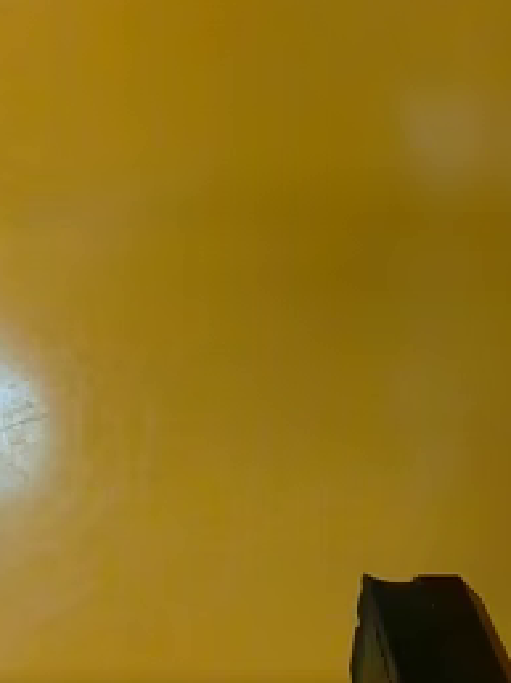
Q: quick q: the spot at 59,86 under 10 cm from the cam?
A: No
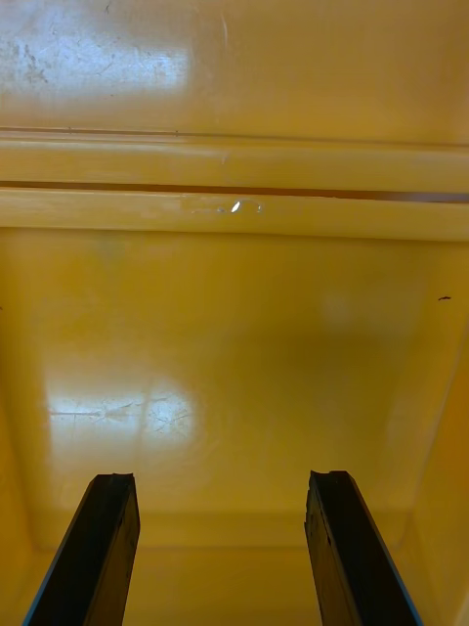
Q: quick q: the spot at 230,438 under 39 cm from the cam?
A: Yes
